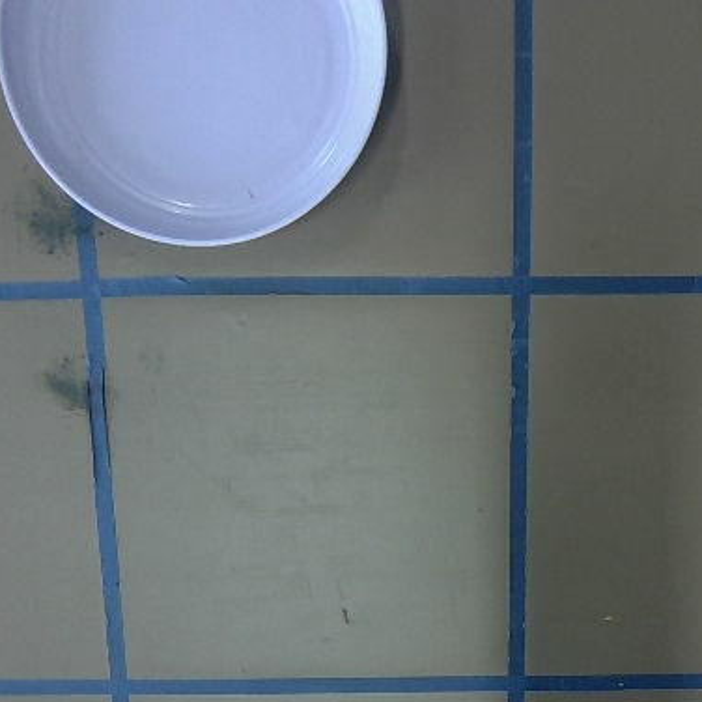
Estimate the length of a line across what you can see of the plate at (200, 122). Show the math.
Real size ≈ 18.3 cm
Edge pixels: (15, 123), (372, 123)
Size in the image = 372 - 15 = 357 px
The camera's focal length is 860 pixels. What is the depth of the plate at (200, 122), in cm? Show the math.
Distance from the camera = focal length * real size / size in the image = 860 * 18.3 / 357 = 44.1 cm
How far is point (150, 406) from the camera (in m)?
0.497
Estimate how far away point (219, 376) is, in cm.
49.5
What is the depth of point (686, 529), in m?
0.514
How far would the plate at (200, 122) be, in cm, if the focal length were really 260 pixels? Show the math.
Distance from the camera = focal length * real size / size in the image = 260 * 18.3 / 357 = 13.3 cm
